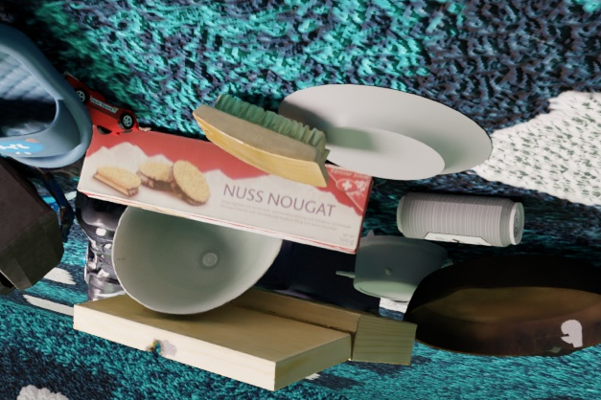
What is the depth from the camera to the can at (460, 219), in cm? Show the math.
Opposite edges: (396, 213), (524, 224)
Physical size across the line of sight ≈ 11.6 cm
Size in pixels = √((524 - 396)² + (224 - 213)²) = 128 px
Focal length ≈ 880 px
Depth = focal length · physical size / size in pixels = 880 · 11.6 / 128 = 79.8 cm
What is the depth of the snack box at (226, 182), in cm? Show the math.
Opposite edges: (84, 156), (364, 215)
Physical size across the line of sight ≈ 27.1 cm
Size in pixels = √((364 - 84)² + (215 - 156)²) = 286 px
Depth = focal length · physical size / size in pixels = 880 · 27.1 / 286 = 83.4 cm
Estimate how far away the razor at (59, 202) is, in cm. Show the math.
Opposite edges: (34, 167), (66, 240)
Physical size across the line of sight ≈ 8.5 cm
Size in pixels = √((66 - 34)² + (240 - 167)²) = 80 px
Depth = focal length · physical size / size in pixels = 880 · 8.5 / 80 = 93.5 cm
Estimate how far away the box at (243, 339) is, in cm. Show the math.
Opposite edges: (115, 296), (410, 363)
Physical size across the line of sight ≈ 30.4 cm
Size in pixels = √((410 - 115)² + (363 - 296)²) = 303 px
Depth = focal length · physical size / size in pixels = 880 · 30.4 / 303 = 88.3 cm
